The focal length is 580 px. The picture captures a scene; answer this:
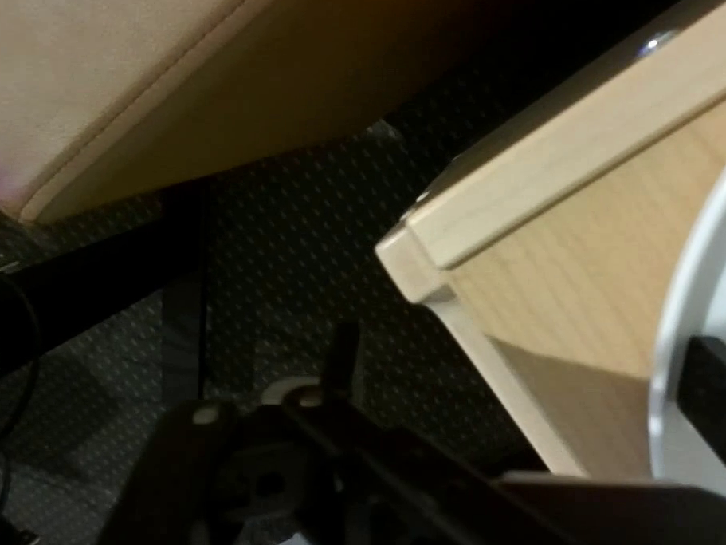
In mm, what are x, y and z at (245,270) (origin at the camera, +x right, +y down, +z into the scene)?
(-201, -2, 1034)

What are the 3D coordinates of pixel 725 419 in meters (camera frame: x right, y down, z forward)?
(0.086, 0.035, 0.131)

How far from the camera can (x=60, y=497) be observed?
1.388 meters

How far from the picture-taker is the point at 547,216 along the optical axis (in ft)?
0.502

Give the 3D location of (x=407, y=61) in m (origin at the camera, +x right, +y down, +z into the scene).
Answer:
(0.038, -0.179, 0.497)

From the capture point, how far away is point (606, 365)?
161 mm

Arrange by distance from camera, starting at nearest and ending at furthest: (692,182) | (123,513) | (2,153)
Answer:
(123,513)
(692,182)
(2,153)

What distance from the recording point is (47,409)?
4.320ft

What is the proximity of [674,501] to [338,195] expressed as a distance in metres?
0.870

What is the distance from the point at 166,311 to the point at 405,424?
0.484 metres

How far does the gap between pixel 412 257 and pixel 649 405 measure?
83 millimetres

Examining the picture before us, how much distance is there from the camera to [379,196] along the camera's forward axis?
0.920 m

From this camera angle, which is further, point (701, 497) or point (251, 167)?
point (251, 167)

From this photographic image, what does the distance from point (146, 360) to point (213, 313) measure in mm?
222

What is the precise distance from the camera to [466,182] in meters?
0.156

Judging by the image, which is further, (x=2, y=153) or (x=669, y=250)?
(x=2, y=153)

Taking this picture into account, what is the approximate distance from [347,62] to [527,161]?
229 millimetres

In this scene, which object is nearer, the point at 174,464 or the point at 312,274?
the point at 174,464

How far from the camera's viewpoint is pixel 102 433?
4.265 ft

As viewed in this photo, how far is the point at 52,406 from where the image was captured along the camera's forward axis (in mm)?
1310

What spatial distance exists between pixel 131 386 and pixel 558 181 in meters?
1.234

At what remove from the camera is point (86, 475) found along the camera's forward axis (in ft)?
4.426

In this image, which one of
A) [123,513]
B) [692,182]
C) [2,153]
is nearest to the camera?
[123,513]
